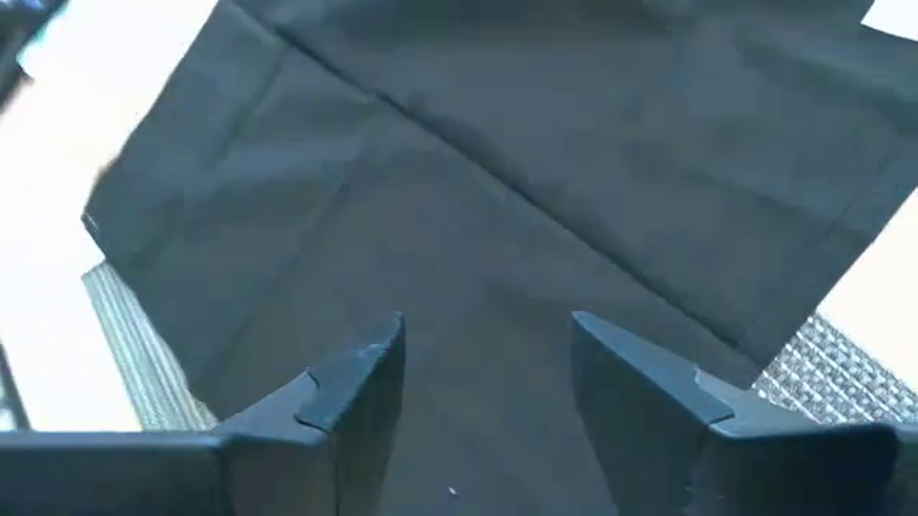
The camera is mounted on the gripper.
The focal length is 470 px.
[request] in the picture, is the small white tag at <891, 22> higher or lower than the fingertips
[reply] Higher
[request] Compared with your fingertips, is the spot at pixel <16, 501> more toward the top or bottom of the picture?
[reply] Bottom
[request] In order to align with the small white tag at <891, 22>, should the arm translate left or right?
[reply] Right
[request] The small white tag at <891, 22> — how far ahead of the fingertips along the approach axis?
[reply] 0.132 m
